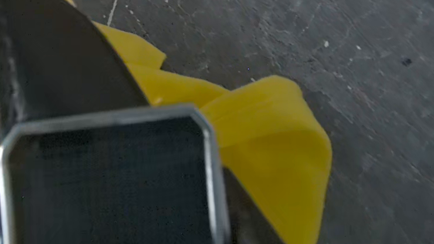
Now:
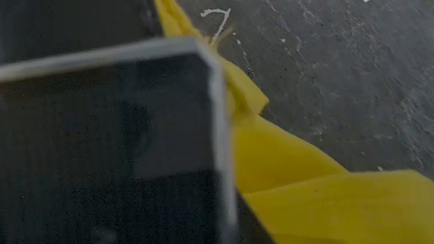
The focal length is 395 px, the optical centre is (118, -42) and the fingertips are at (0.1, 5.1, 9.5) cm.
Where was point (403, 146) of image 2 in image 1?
[265, 57]
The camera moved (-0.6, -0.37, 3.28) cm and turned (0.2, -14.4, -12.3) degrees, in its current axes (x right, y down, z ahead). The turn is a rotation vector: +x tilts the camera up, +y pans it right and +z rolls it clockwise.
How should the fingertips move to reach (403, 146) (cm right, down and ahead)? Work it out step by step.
In image 1: (265, 57)
Lens distortion: small
With the camera's turn undone = (265, 57) rotated by (-0.2, 14.4, 12.3) degrees = (362, 116)
Disparity in x = 362 - 403 = -41 px
Pixels from centre = 362 - 118 = 244 px
Depth = (focal length * move right - pixels from centre * move ahead) / disparity = (395 * (-0.6) - 244 * 3.28) / (-41) = (-237 - 800.32) / (-41) = -1037.32 / (-41) = 25.3 cm
Right of the camera ~ 18.4 cm
Down from the camera ~ 11.3 cm
From the fingertips = (right, down, depth) - fingertips = (18.4, 11.3, 25.3) - (0.1, 5.1, 9.5) = (18.3, 6.2, 15.8) cm
If I closed now, would that point be between the fingertips? no
